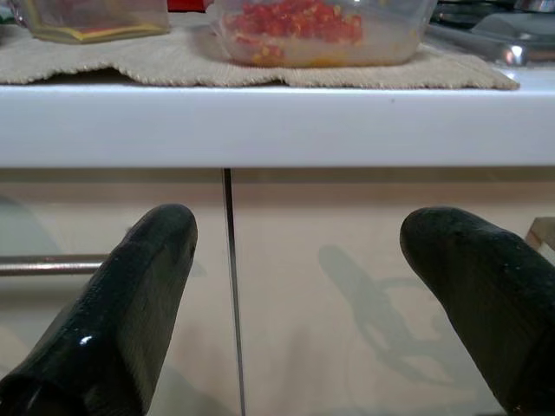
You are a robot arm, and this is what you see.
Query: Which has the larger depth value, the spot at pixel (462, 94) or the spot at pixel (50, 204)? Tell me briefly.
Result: That's the spot at pixel (50, 204).
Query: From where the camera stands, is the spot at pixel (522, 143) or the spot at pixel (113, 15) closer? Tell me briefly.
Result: The spot at pixel (522, 143), it seems.
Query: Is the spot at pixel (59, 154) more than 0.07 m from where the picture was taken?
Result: yes
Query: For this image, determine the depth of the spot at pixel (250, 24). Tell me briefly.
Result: Close to 0.169 m.
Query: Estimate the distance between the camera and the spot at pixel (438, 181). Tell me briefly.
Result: About 0.190 m.
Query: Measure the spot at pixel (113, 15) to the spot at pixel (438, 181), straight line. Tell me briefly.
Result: 0.230 m
